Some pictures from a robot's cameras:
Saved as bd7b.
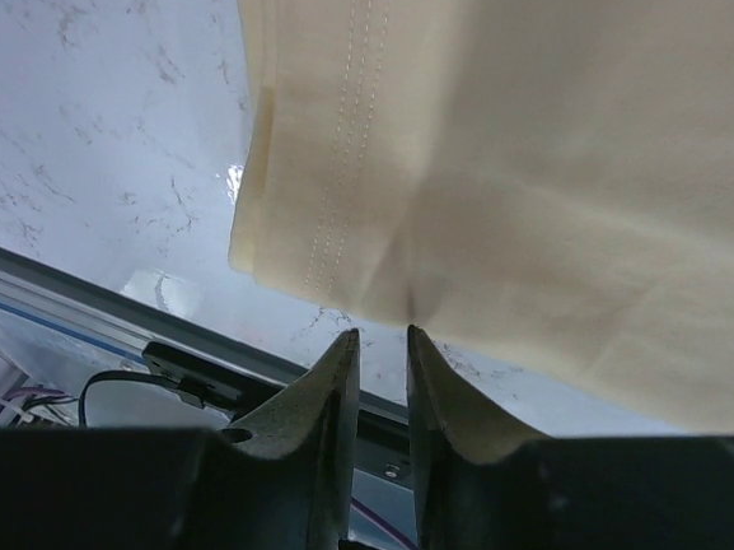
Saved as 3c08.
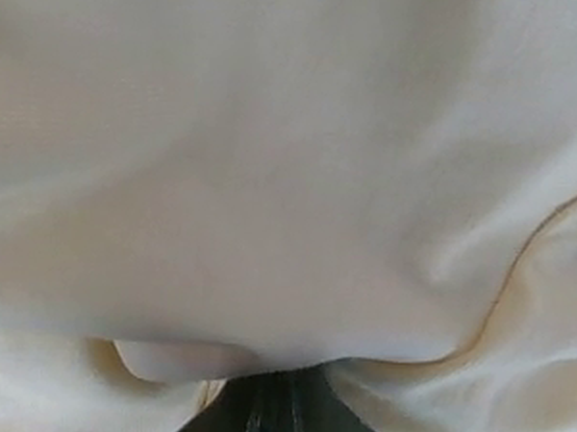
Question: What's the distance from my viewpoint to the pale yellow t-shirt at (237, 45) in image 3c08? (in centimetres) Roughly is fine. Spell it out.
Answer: Ten centimetres.

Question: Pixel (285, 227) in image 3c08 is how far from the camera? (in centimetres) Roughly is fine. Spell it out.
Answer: Twelve centimetres.

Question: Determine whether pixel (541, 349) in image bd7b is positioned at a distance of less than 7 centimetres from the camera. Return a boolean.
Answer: False

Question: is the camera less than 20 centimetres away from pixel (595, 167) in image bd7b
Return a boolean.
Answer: True

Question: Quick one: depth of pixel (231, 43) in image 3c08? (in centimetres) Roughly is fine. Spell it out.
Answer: Ten centimetres.

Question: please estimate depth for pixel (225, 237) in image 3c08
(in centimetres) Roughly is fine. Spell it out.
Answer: Twelve centimetres.

